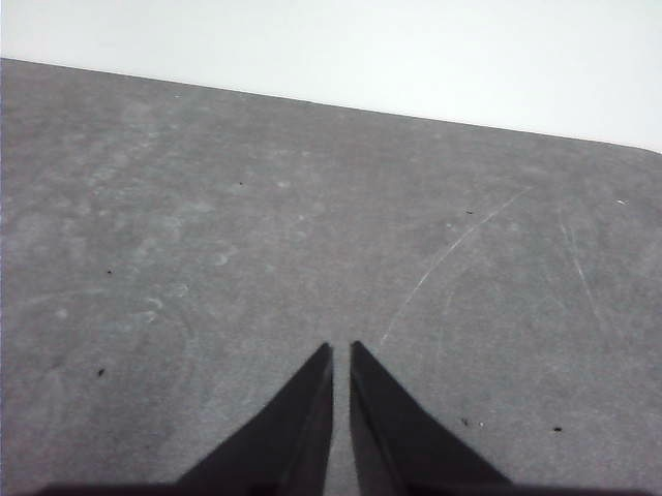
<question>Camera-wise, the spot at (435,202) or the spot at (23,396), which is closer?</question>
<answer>spot at (23,396)</answer>
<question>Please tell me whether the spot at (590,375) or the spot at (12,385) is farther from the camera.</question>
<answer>spot at (590,375)</answer>
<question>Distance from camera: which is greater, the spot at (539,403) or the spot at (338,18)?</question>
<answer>spot at (338,18)</answer>
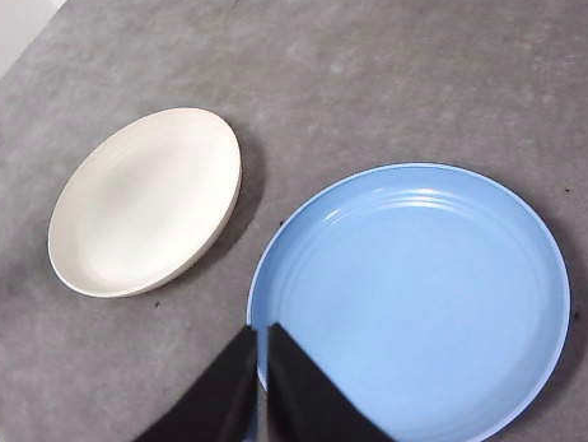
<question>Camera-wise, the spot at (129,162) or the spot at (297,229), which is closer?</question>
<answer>spot at (297,229)</answer>
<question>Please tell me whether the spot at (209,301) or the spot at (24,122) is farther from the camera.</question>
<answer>spot at (24,122)</answer>
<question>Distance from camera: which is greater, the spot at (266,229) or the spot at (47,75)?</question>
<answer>spot at (47,75)</answer>
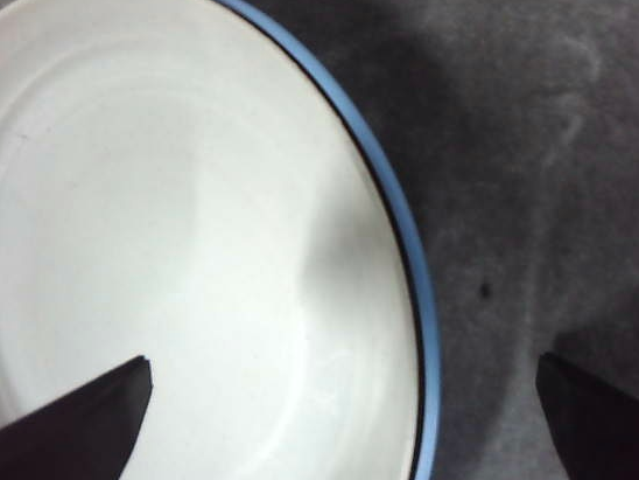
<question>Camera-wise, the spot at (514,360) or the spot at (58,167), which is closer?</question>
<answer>spot at (514,360)</answer>
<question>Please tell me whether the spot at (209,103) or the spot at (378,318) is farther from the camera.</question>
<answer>spot at (209,103)</answer>
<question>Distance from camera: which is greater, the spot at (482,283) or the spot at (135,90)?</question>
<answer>spot at (135,90)</answer>
